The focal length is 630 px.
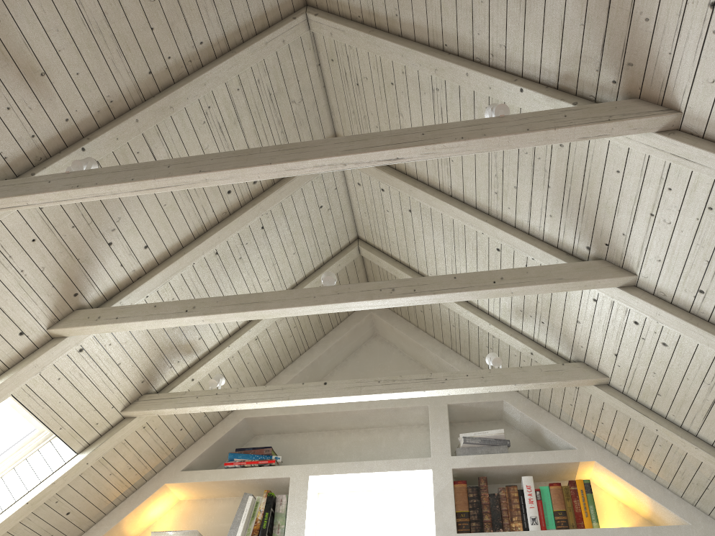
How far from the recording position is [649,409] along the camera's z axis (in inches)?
96.1

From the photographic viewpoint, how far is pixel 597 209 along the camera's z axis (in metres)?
2.06

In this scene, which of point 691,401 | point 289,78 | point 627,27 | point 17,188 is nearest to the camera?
point 627,27

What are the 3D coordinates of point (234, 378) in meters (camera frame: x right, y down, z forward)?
(-0.64, 0.57, 3.22)

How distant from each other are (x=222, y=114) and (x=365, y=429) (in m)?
1.78

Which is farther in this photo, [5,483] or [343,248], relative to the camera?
[343,248]

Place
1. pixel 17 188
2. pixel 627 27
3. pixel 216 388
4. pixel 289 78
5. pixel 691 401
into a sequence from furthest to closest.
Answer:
pixel 216 388 > pixel 289 78 > pixel 691 401 > pixel 17 188 > pixel 627 27

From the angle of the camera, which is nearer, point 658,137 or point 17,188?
point 658,137

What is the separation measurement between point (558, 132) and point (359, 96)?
1.11m

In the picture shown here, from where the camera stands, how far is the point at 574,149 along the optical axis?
1984 mm

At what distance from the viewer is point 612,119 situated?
5.55 ft

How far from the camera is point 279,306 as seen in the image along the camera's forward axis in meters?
2.25

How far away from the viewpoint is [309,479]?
2989 millimetres

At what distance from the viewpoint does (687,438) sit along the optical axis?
2330 millimetres

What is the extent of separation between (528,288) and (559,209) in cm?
29

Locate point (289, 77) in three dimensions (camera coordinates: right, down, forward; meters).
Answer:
(-0.27, -0.75, 2.63)

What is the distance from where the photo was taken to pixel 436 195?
2.60m

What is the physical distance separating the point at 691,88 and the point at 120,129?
5.61ft

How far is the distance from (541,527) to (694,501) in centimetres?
64

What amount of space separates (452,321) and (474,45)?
58.7 inches

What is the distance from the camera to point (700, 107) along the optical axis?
63.8 inches

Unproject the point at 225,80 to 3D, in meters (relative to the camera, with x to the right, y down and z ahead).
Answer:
(-0.47, -0.67, 2.39)
